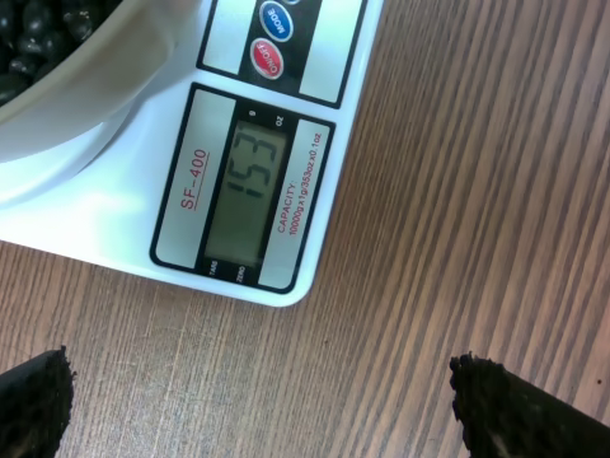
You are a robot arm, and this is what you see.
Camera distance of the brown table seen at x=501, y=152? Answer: 18 centimetres
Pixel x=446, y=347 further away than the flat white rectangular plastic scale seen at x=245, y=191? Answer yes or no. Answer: Yes
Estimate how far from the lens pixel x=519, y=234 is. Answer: 18 centimetres
